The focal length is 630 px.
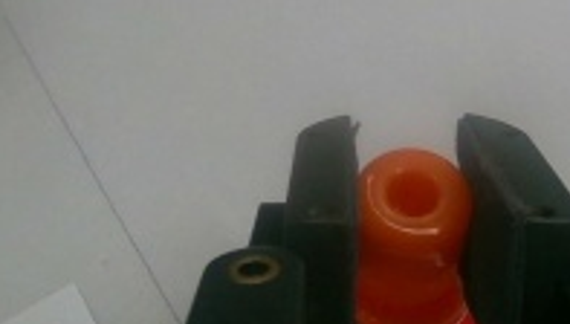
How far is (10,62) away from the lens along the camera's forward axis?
0.715 feet

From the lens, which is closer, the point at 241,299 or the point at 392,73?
the point at 241,299

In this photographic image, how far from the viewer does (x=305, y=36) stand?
211 millimetres

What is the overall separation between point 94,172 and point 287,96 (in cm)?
6.0

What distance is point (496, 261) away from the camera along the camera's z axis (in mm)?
76

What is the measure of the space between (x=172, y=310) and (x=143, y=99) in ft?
0.242

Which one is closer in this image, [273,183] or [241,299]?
[241,299]

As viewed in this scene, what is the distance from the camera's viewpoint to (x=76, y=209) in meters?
0.176

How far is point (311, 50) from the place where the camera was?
0.206m

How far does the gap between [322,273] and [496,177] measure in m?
0.025

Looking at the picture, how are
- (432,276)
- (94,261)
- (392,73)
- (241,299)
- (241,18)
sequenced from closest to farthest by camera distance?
1. (241,299)
2. (432,276)
3. (94,261)
4. (392,73)
5. (241,18)

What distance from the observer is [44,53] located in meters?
0.219

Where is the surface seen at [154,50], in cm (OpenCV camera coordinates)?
(-4.3, -3.7, 21.4)

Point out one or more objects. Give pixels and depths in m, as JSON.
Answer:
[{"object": "orange stamp handle", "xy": [412, 212], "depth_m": 0.092}]

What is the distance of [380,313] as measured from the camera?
0.312 feet

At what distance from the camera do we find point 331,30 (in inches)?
8.32

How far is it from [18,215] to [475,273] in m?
0.134

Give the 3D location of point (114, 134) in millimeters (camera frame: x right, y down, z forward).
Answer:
(-50, -8, 192)
